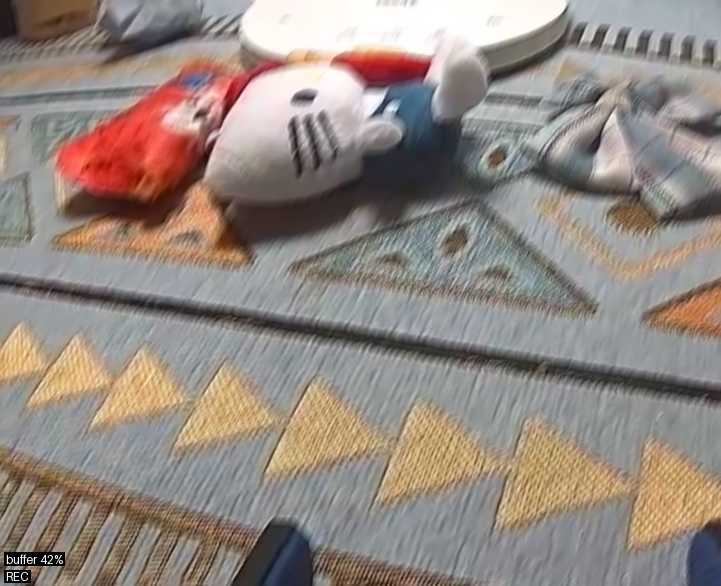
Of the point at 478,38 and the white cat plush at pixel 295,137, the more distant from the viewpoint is the point at 478,38.
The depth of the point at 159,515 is 14.5 cm.
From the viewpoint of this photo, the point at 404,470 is 14.4 cm away.
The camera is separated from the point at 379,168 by 20.8 cm.
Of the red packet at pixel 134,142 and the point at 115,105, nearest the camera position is the red packet at pixel 134,142.
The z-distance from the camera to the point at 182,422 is 16.3 cm.
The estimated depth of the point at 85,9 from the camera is 40.3 cm.
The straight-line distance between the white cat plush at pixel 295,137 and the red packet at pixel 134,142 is 6.8 cm.
